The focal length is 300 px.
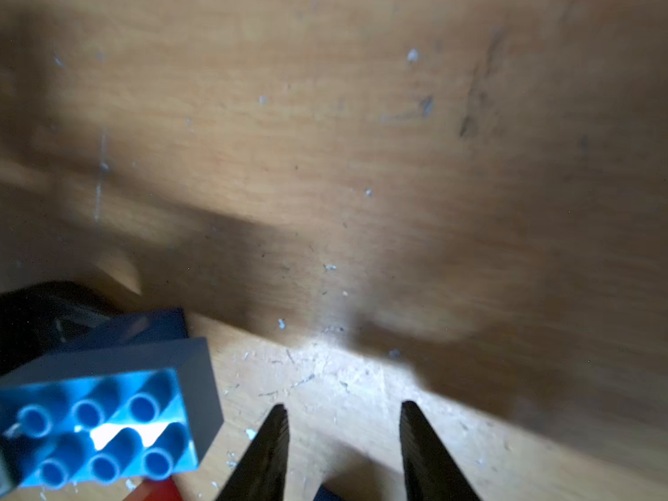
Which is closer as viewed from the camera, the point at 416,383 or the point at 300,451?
the point at 416,383

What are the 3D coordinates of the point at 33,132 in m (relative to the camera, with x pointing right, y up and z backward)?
(-0.164, 0.060, -0.165)

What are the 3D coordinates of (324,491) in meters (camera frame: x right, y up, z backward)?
(-0.004, -0.095, -0.128)

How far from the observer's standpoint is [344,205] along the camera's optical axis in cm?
10.4

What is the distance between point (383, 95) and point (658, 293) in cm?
8.9

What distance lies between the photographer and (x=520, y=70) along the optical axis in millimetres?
79

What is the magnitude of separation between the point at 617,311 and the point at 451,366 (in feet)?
0.152

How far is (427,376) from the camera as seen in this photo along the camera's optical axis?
102 mm

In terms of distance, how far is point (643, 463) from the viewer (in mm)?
83

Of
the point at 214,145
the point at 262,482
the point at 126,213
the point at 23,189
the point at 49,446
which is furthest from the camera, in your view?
the point at 23,189

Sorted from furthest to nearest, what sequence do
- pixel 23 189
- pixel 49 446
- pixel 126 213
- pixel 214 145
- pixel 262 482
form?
pixel 23 189
pixel 126 213
pixel 214 145
pixel 49 446
pixel 262 482

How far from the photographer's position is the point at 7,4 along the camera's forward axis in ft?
0.509

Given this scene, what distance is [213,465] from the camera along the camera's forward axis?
0.153m

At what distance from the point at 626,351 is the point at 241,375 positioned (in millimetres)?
135

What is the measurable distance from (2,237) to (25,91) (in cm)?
9.5

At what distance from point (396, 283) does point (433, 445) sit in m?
0.044

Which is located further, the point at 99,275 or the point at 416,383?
the point at 99,275

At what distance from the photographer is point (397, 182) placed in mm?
96

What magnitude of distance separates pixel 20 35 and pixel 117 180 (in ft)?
0.302

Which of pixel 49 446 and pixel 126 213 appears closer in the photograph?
pixel 49 446

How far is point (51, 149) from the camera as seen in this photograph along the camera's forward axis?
0.530ft

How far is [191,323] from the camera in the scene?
143 mm

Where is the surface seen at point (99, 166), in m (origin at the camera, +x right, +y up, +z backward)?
(-0.116, 0.039, -0.149)
